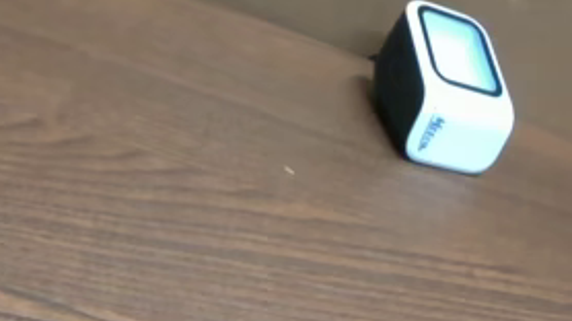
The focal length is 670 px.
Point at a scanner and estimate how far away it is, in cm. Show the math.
Location: (451, 87)
Endpoints: (375, 67), (514, 113)
Size in the image = sqrt((514 - 375)**2 + (113 - 67)**2) = 146 px
Actual size ~ 11.9 cm
Depth = focal length * actual size / size in the image = 670 * 11.9 / 146 = 54.6 cm
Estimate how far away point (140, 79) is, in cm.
46.6
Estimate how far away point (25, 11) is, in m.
0.477
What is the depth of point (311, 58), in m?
0.614
